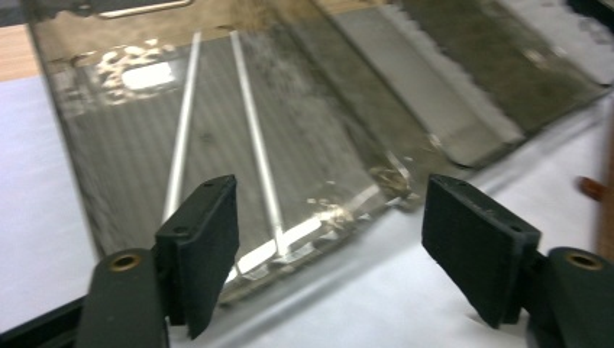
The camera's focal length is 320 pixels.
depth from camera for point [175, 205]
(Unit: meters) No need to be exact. 0.22 m, roughly.
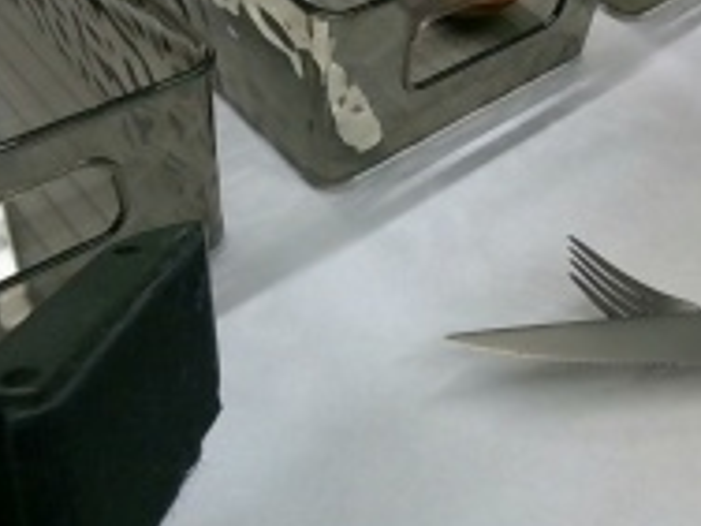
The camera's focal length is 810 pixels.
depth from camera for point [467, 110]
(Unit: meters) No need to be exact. 0.32 m, roughly.
